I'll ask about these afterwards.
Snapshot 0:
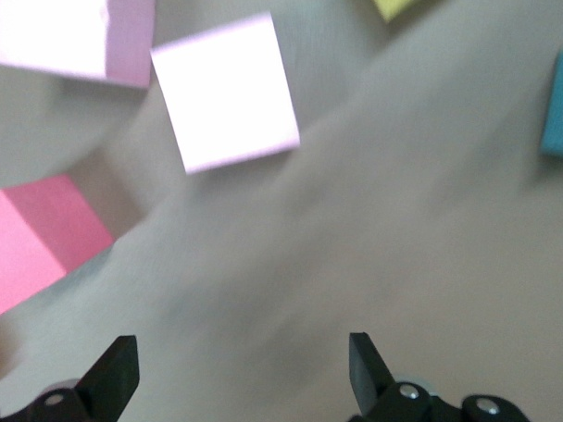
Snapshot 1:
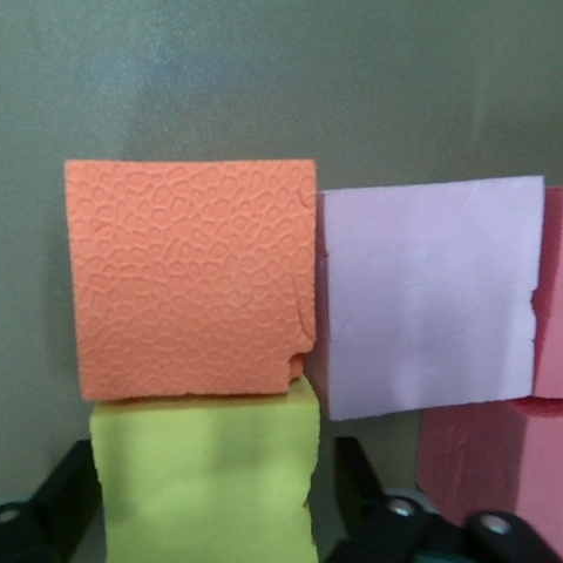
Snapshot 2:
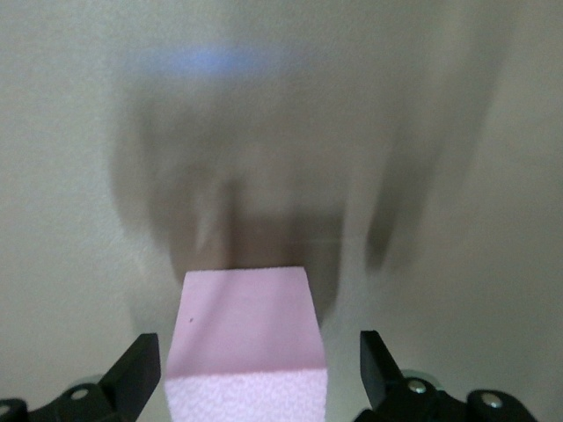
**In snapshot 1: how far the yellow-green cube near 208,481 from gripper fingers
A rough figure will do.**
4 cm.

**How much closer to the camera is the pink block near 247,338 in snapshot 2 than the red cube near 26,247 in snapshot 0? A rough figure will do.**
8 cm.

